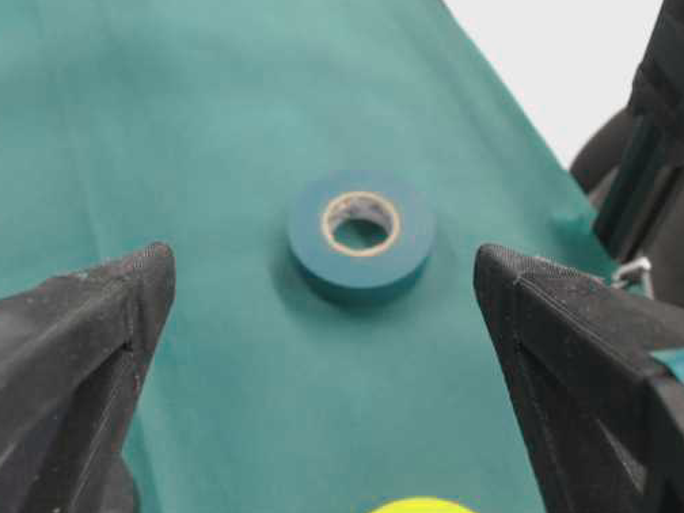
How far does the camera sit from the surface at (396, 239), in m? Just the number. -> 0.420
How far does the camera sit from the surface at (467, 114), in m? Just the number. -> 0.485
How far does the camera sit from the surface at (152, 98), in m? Just the number. -> 0.489
How far does the camera sit from the surface at (98, 240), in m? Just the number. -> 0.436
How far does the camera sit from the surface at (534, 440), in m? Just the number. -> 0.138
How far does the camera sit from the surface at (234, 383), in m? Just the number. -> 0.398
Can you tell how far the surface at (505, 447) is from the camera, in m? Just the number. -> 0.385
